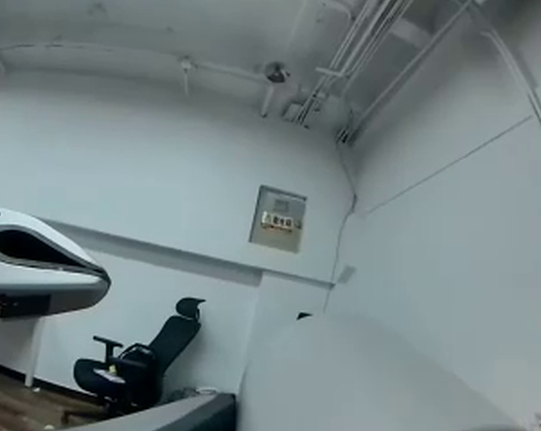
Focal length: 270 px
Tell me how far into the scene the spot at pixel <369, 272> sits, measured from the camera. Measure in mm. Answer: 1993
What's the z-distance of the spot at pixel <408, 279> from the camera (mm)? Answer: 1554
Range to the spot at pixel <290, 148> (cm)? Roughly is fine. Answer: 258
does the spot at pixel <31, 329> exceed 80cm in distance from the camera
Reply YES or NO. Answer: YES.
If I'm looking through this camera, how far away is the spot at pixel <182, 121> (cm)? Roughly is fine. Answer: 241
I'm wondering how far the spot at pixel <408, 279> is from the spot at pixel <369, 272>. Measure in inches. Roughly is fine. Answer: 18
